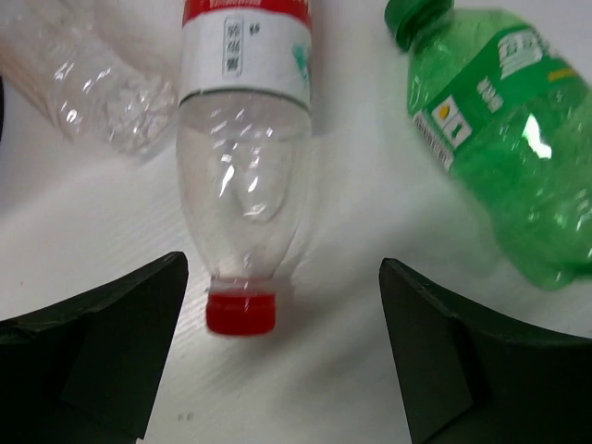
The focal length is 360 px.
How far must you still advance to be level with the green bottle? Give it in inches. Reply in plain English.
=> 1.7 inches ahead.
Am I, at my fingertips, closer than 1.7 inches to the red cap?
=> yep
Find the left/right offset of the green bottle relative to the tips of the gripper. Give it in inches. Reply in plain English.
=> 3.3 inches to the right to line up with the green bottle.
